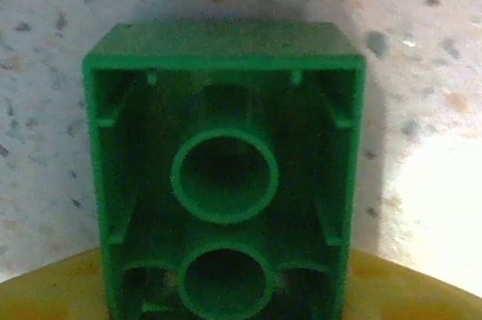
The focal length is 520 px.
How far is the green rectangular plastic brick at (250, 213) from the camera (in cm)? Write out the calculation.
Physical size ≈ 3.2 cm
Opposite edges: (99, 213), (350, 213)
Apparent size = 350 - 99 = 251 px
Distance from the camera = focal length * physical size / apparent size = 520 * 3.2 / 251 = 6.6 cm
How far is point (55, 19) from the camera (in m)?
0.081
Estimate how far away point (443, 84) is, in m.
0.081
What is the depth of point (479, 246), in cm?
9.1
